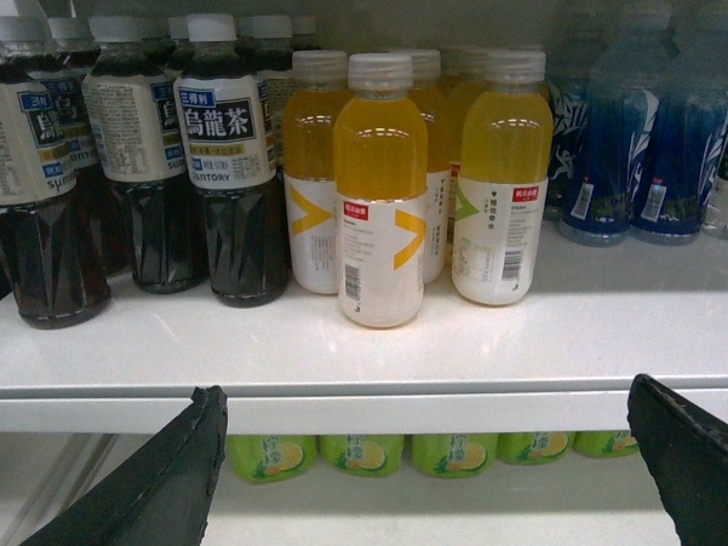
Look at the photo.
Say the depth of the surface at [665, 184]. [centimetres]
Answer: around 46.3 cm
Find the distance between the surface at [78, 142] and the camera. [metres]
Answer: around 0.374 m
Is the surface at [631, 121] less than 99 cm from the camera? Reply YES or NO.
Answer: YES
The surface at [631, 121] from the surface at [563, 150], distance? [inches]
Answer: around 3.0 in
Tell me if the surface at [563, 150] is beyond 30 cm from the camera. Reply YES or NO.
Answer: YES
